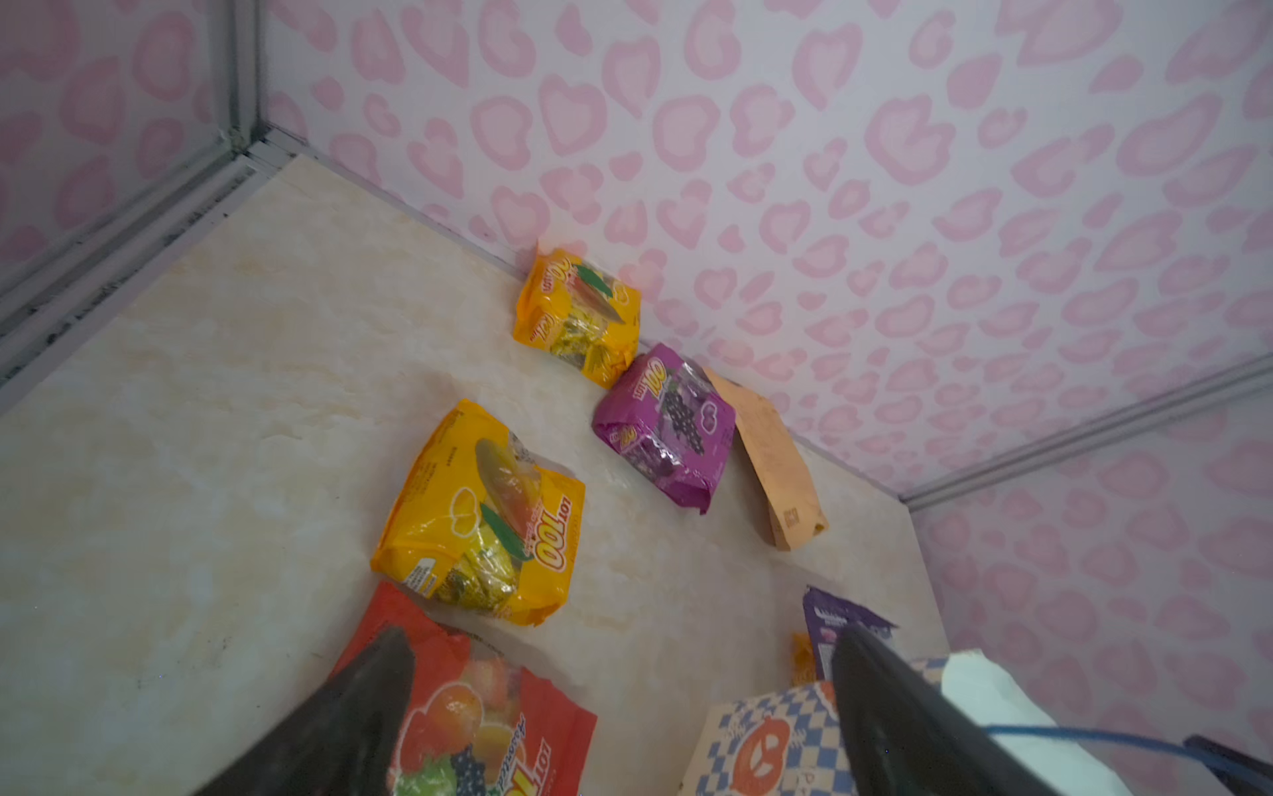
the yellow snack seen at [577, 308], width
approx. 14.9 cm
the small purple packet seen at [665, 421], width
approx. 16.0 cm
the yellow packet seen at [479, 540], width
approx. 15.0 cm
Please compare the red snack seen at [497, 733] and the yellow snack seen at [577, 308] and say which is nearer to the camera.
the red snack
